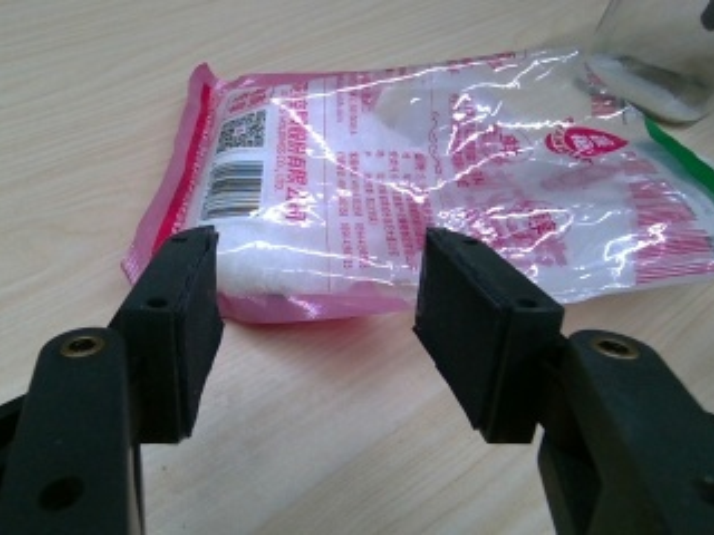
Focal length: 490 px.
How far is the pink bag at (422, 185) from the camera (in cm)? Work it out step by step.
Real span ≈ 19.9 cm
Edges: (154, 199), (688, 173)
Apparent span = √((688 - 154)² + (199 - 173)²) = 535 px
Distance from the camera = focal length × real span / apparent span = 490 × 19.9 / 535 = 18.2 cm
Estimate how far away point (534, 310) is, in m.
0.076
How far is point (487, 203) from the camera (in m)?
0.173
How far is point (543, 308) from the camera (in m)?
0.076
